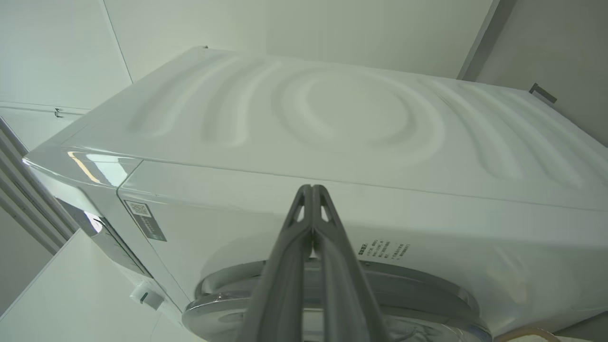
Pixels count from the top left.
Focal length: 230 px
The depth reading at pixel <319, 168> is 0.209 metres.
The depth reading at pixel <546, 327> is 0.330 metres.
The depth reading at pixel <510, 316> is 0.303 metres.
